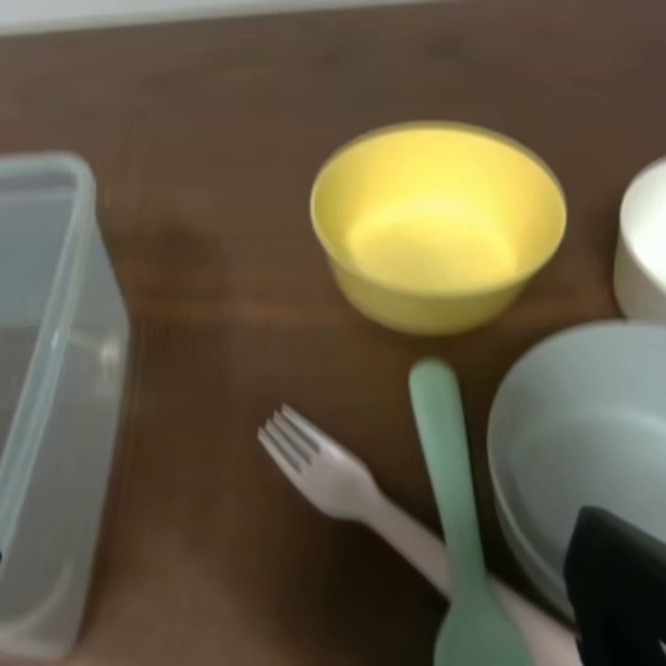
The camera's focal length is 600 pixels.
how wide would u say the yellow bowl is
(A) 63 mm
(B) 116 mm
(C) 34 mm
(B)
